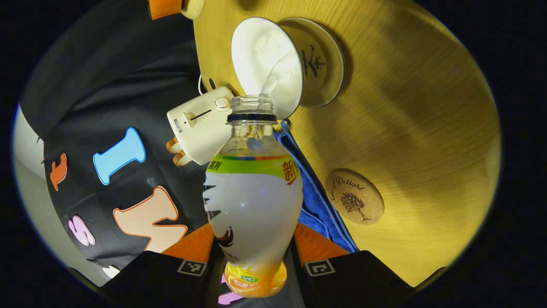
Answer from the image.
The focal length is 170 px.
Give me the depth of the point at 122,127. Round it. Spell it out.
Fifty-two centimetres
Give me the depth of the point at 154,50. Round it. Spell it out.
Sixty-one centimetres
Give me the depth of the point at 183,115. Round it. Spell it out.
Thirty centimetres
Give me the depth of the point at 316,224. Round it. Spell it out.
Thirty-two centimetres
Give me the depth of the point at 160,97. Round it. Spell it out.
Fifty-nine centimetres
